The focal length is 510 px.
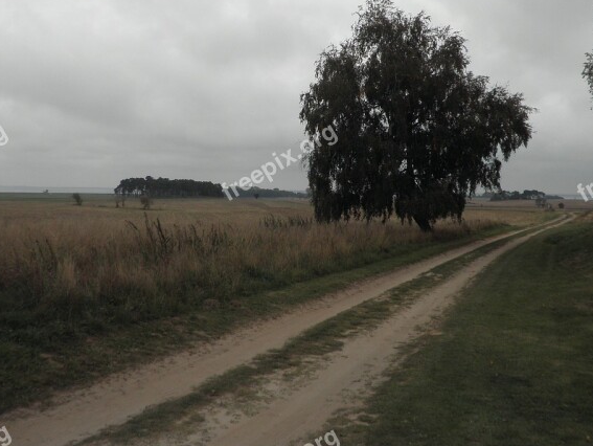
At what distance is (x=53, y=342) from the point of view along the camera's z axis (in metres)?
7.38

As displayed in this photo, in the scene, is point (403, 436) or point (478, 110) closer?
point (403, 436)

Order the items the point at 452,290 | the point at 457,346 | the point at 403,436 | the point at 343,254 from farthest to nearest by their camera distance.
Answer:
the point at 343,254 > the point at 452,290 > the point at 457,346 > the point at 403,436

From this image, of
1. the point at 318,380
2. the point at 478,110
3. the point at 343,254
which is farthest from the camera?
the point at 478,110

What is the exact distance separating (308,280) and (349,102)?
14.6 meters

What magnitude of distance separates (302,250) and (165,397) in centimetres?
1022

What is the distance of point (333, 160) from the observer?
89.1 ft

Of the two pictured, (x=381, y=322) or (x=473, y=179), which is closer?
(x=381, y=322)

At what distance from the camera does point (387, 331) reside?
9148mm

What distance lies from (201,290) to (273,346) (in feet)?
10.6

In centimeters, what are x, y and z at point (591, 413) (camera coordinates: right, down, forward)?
(307, 197, 530)

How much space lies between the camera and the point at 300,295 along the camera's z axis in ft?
39.8

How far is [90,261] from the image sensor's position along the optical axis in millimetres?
10727

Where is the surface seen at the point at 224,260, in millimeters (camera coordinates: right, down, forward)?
(-1851, 942, 13153)

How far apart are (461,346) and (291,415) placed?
3.60m

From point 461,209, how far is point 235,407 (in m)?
24.0

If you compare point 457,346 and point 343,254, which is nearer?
point 457,346

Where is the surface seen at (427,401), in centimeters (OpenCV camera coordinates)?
(147, 199, 573)

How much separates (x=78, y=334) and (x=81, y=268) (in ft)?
8.80

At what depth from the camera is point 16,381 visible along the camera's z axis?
624 cm

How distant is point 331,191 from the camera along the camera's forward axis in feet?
90.8

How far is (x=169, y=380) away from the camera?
6.69 m

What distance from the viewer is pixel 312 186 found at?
28.1m
